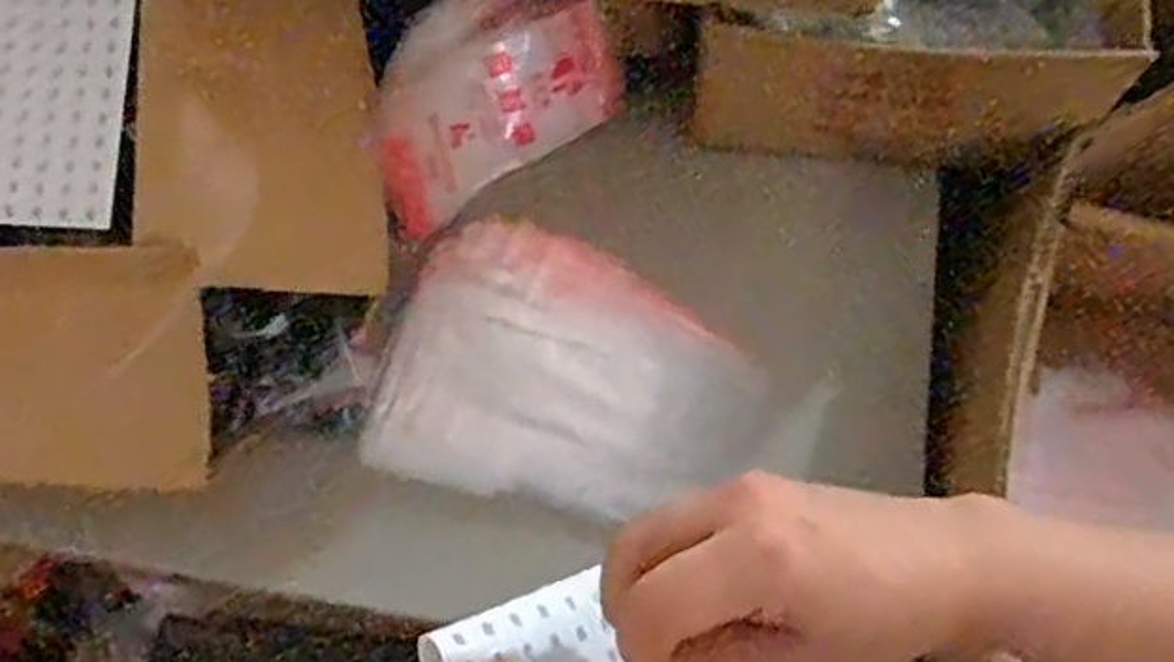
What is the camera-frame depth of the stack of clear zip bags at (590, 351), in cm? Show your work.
Edges: (394, 330), (758, 439)
Actual size across the line of sight ≈ 21.2 cm
Size in pixels = √((758 − 394)² + (439 − 330)²) = 380 px
Focal length ≈ 1080 px
Depth = focal length × actual size / size in pixels = 1080 × 21.2 / 380 = 60.3 cm
